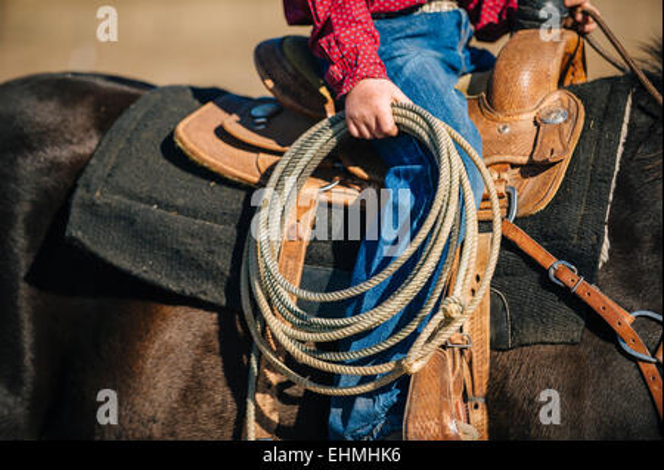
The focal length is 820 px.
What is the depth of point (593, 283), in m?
1.12
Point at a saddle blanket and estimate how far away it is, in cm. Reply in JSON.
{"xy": [217, 217], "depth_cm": 124.6}
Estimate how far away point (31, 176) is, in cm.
135.3
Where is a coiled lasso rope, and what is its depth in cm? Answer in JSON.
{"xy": [427, 239], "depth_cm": 111.4}
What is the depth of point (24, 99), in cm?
142.0
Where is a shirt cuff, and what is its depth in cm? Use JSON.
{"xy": [353, 68], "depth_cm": 111.5}
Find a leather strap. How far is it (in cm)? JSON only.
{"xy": [294, 276], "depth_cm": 118.5}
